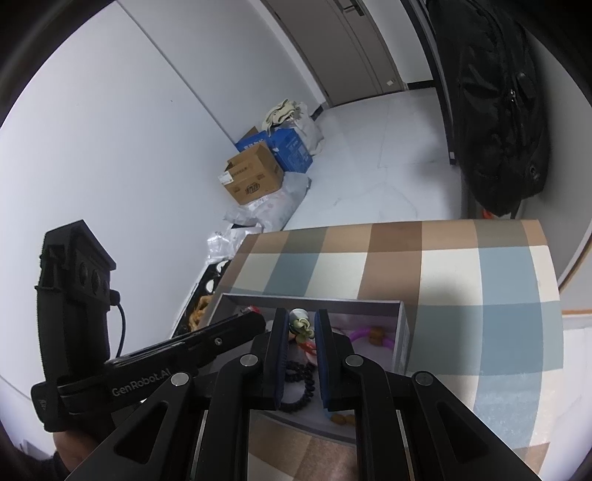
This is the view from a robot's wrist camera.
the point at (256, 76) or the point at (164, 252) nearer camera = the point at (164, 252)
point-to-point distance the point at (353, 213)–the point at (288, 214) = 32.8 cm
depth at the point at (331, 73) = 175.1 cm
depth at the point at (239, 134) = 125.1 cm
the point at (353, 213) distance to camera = 94.8 cm
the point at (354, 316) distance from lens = 17.7 cm
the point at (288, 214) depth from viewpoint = 110.8 cm
